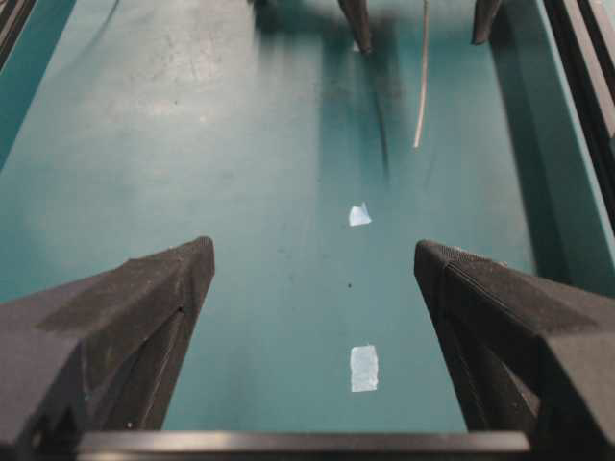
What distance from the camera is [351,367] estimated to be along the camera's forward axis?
0.229 metres

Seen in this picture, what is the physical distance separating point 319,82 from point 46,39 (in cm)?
16.1

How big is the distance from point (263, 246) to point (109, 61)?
0.505 ft

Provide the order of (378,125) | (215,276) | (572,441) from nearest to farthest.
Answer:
(572,441)
(215,276)
(378,125)

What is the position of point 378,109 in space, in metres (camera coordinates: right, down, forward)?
(0.041, -0.060, 0.311)

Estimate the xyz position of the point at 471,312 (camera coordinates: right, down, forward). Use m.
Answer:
(0.034, 0.017, 0.120)

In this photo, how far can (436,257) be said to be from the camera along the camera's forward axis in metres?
0.142

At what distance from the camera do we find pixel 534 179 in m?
0.280

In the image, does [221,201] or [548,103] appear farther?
[548,103]

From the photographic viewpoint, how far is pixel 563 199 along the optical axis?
0.895 feet

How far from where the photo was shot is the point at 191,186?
0.284 metres

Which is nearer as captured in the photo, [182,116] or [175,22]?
[182,116]

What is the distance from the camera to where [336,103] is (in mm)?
314

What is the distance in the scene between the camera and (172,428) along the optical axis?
0.219 meters

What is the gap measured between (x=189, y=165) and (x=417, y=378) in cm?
14.4

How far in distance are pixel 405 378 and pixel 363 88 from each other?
15.9 cm

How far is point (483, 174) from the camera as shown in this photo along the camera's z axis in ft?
0.928

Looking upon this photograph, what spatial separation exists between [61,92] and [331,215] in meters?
0.164

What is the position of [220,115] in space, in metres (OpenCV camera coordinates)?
(-0.039, -0.056, 0.311)

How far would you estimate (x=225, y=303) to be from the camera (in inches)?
9.74

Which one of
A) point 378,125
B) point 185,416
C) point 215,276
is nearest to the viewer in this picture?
point 185,416

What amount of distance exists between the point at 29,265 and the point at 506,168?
0.218 metres

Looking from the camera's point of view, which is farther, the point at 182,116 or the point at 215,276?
the point at 182,116
